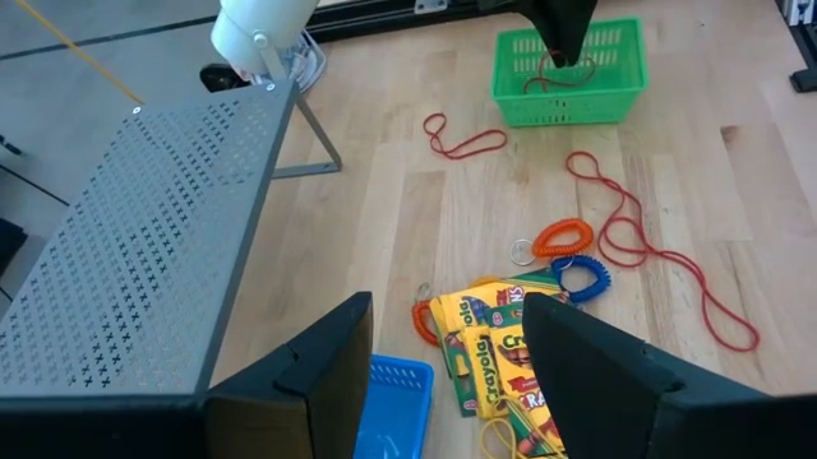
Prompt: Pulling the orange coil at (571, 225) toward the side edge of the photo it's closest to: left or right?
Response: Right

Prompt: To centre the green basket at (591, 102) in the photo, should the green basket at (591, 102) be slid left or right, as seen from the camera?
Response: Left

